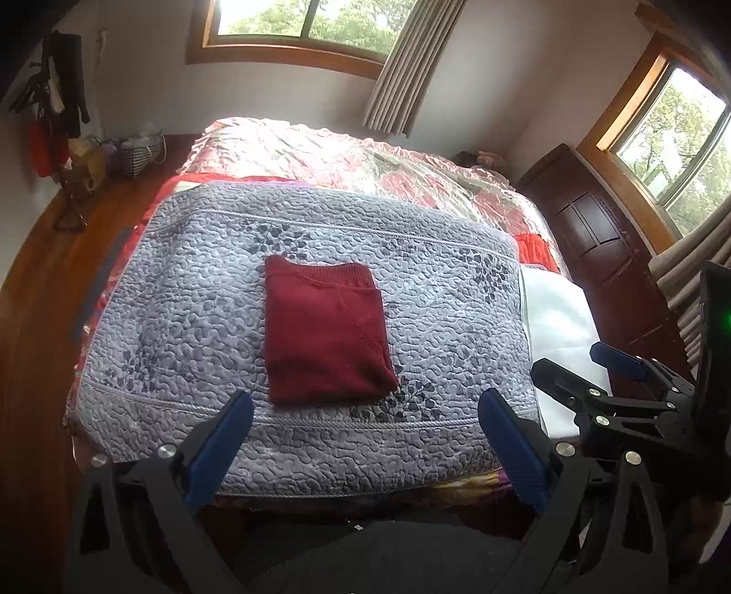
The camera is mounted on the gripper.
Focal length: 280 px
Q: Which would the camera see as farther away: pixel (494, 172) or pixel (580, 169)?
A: pixel (494, 172)
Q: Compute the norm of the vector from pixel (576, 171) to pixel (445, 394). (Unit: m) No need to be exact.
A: 1.70 meters
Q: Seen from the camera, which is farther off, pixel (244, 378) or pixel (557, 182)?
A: pixel (557, 182)
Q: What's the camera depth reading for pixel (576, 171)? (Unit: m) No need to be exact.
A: 1.23 meters
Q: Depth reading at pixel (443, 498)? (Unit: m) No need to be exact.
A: 0.56 meters
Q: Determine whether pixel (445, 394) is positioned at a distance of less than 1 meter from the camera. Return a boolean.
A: true
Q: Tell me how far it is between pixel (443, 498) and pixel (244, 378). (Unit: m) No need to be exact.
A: 0.54 meters
